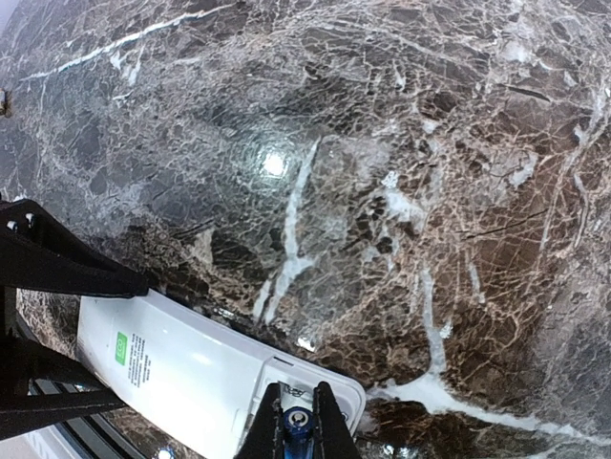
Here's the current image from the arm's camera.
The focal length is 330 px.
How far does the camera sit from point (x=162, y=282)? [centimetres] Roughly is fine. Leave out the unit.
14
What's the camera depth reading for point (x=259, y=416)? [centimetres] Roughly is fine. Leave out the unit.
7
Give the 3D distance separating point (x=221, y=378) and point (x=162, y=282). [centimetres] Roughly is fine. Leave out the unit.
5
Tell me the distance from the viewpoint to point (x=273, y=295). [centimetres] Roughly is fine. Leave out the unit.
12
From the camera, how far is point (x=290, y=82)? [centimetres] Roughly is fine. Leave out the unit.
13
